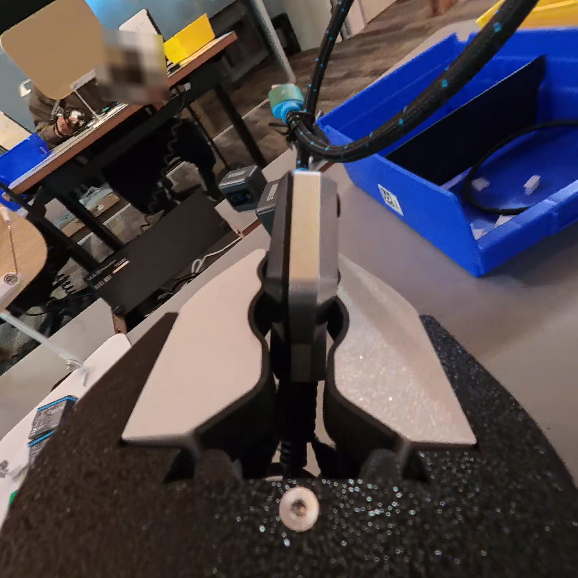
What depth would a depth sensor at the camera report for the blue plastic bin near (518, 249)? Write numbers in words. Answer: Two hundred sixty-two millimetres
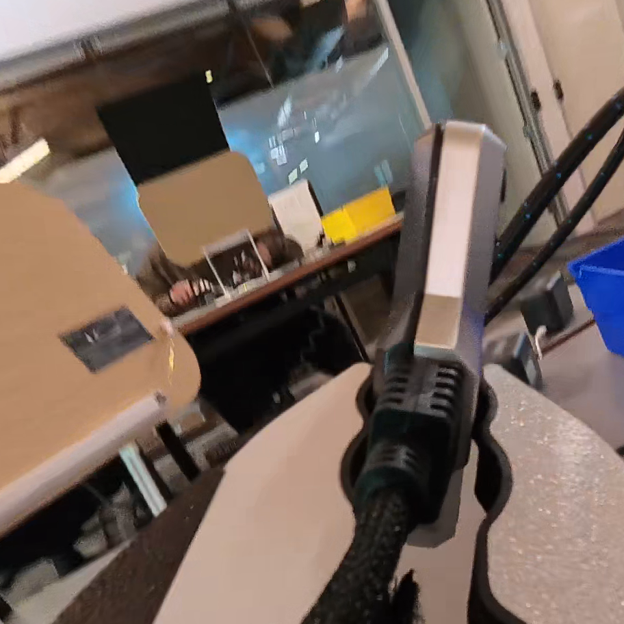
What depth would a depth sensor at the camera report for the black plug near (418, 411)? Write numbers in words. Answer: Eighty-nine millimetres
